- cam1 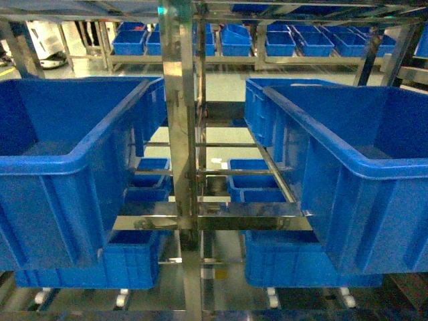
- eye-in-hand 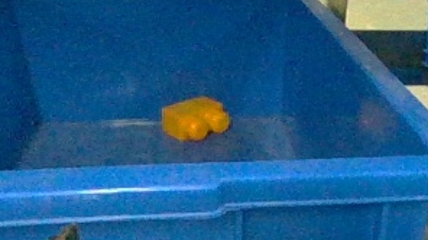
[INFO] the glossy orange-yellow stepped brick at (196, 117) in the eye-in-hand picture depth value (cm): 67
